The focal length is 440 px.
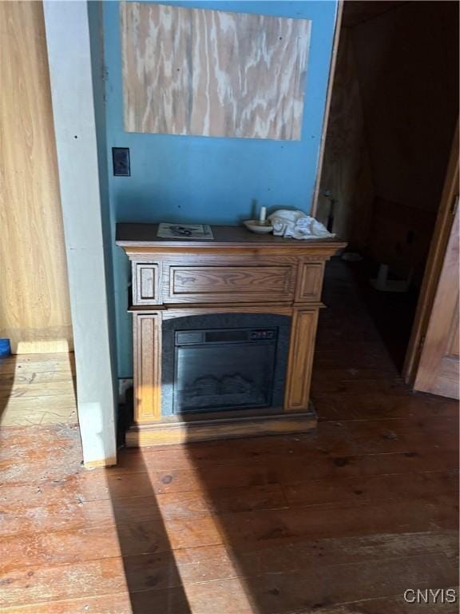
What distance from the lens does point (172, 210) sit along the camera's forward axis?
2016mm

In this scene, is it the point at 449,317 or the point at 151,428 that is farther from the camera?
the point at 449,317

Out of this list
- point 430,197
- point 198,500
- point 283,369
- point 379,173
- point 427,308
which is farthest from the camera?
point 379,173

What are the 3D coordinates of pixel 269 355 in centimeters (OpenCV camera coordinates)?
(18, 22, 201)

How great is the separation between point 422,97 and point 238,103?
241cm

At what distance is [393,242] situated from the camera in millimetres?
4812

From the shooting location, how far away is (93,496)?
5.57 ft

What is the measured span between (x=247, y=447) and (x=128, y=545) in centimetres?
69

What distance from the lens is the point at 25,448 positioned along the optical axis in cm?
192

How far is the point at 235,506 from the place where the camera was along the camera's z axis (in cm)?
170

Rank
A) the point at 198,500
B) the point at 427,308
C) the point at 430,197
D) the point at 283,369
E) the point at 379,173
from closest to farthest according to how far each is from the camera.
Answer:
the point at 198,500, the point at 283,369, the point at 427,308, the point at 430,197, the point at 379,173

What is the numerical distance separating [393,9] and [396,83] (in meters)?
0.58

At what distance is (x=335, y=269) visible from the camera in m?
4.93

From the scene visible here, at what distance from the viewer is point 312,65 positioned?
6.29 feet

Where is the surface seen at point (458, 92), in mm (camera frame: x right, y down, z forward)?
(1645, -1547, 3191)

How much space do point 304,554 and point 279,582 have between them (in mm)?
143

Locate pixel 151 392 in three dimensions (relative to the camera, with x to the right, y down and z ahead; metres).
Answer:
(-0.34, 0.37, 1.93)

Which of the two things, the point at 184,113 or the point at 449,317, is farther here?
the point at 449,317

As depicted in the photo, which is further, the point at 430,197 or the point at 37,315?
the point at 430,197

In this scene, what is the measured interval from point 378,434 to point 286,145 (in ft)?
4.74

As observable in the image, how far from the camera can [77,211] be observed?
1.47m

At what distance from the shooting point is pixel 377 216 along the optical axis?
5.12m

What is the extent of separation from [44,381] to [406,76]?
12.0 ft
